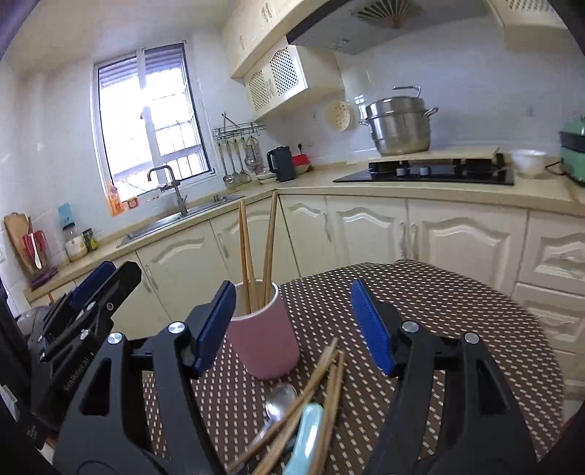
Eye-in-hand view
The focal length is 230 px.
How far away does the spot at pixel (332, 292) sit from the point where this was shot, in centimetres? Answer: Close to 39.0 centimetres.
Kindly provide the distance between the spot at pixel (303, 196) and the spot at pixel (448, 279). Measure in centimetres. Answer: I get 87.2 centimetres.
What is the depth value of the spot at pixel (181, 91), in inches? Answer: About 57.5 inches from the camera.
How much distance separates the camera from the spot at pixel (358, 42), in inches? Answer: Its depth is about 36.3 inches.
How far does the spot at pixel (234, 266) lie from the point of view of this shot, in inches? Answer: Somewhere near 47.6 inches.
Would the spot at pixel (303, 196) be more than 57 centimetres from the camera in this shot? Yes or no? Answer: yes
